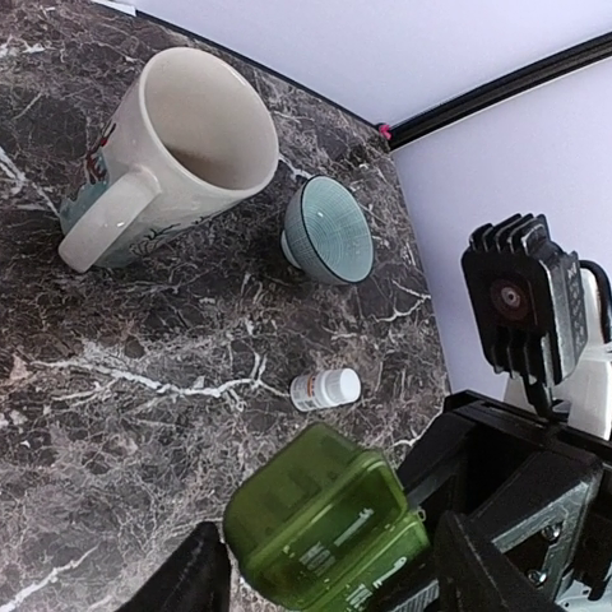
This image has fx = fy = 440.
### To extend this photo's scene beyond the mug, continuing away from the gripper, should I add canvas on the left or right edge?
Left

### Coming at the mug from the side opposite the gripper: is that from the right or left in the image?
Left

